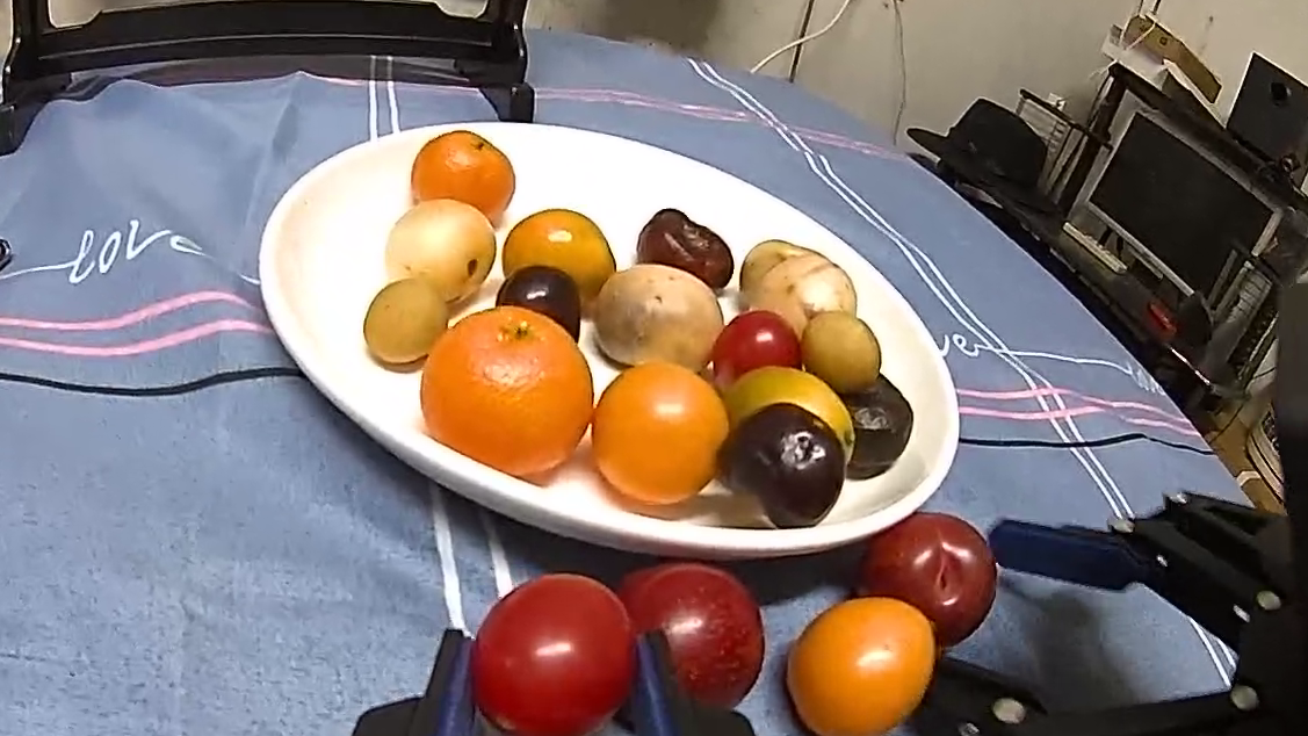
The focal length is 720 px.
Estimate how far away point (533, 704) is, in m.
0.106
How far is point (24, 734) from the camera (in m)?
0.115
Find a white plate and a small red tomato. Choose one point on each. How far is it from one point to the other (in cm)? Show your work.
White plate: at (320, 246), depth ≈ 23.6 cm
Small red tomato: at (553, 655), depth ≈ 10.7 cm
Difference in the image plane ≈ 13.5 cm
Depth difference = 23.6 − 10.7 = 12.9 cm
Straight-line distance = √(difference in the image plane² + depth difference²) = √(13.5² + 12.9²) = 18.7 cm
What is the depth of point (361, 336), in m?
0.223
